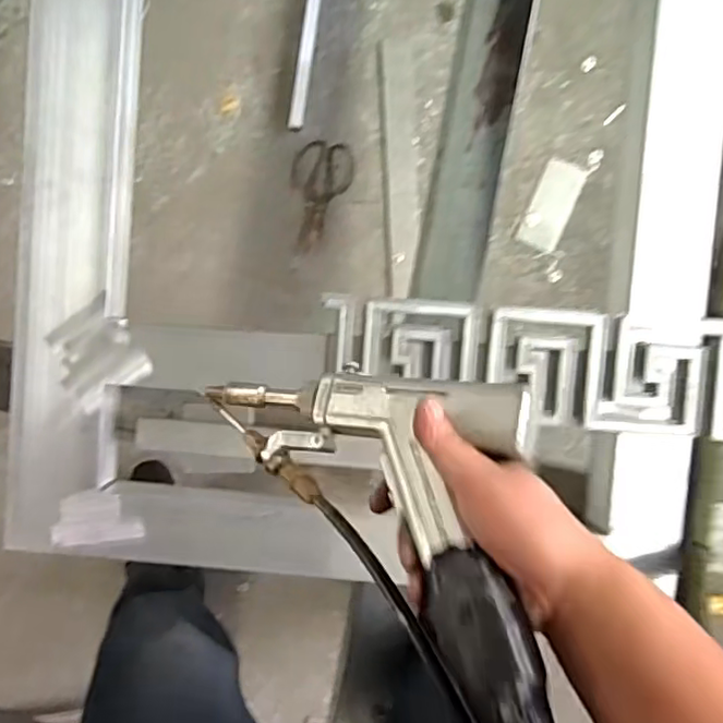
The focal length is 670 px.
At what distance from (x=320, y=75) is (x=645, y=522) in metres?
0.881

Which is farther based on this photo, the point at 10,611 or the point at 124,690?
the point at 10,611

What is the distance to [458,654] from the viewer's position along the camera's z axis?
0.346 m

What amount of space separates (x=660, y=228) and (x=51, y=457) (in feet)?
2.217

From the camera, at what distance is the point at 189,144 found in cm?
117.9

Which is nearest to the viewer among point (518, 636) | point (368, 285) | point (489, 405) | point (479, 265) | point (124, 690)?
point (518, 636)

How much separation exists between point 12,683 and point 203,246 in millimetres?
914

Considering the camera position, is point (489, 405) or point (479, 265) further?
point (479, 265)

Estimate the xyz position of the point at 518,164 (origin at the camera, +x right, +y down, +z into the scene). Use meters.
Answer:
(0.263, -0.339, 1.215)

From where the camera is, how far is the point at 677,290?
0.730 meters

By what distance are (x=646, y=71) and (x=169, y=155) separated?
30.21 inches

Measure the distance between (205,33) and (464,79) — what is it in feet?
1.758

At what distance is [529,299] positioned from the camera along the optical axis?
1.258 metres

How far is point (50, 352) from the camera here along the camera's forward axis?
69.2 cm

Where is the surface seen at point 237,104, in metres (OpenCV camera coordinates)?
(-0.222, -0.452, 1.179)

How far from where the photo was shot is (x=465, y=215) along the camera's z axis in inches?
34.24

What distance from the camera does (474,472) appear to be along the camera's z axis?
37.0 cm

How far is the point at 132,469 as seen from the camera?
118.3 centimetres

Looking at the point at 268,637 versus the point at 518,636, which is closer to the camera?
the point at 518,636

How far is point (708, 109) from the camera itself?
718 mm

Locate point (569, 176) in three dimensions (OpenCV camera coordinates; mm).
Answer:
(357, -324, 1248)

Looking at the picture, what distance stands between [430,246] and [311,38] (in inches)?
21.12

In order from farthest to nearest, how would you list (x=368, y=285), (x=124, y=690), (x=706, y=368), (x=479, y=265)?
(x=368, y=285) → (x=479, y=265) → (x=706, y=368) → (x=124, y=690)
